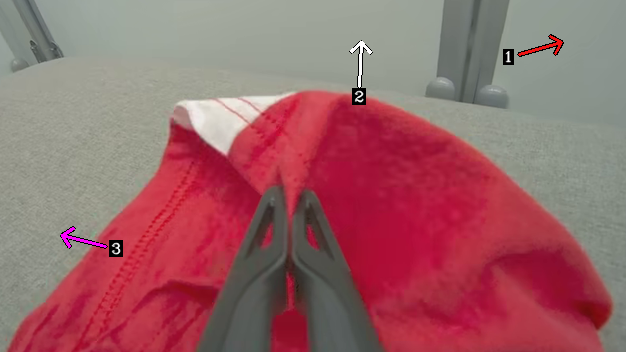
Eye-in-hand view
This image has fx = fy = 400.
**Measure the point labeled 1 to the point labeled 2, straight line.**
25.4 centimetres

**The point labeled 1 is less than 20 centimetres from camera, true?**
No

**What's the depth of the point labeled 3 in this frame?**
21.8 centimetres

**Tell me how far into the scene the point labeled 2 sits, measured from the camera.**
60.6 centimetres

